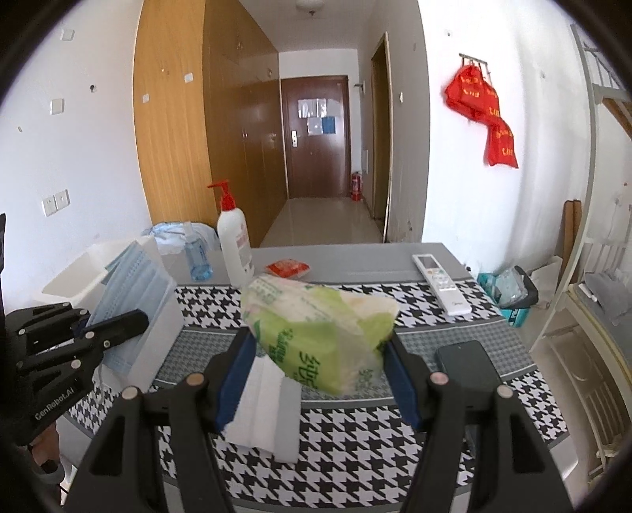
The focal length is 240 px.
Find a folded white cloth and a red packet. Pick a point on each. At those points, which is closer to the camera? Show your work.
Folded white cloth: pixel (269, 418), depth ≈ 21.2 cm
Red packet: pixel (288, 268), depth ≈ 44.4 cm
Depths: 21.2 < 44.4
Answer: folded white cloth
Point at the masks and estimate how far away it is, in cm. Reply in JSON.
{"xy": [130, 292], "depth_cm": 13.1}
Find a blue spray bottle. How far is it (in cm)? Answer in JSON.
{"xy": [196, 257], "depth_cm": 44.8}
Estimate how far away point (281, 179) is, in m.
3.317
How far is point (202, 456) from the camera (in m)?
0.043
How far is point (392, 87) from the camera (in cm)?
145.5
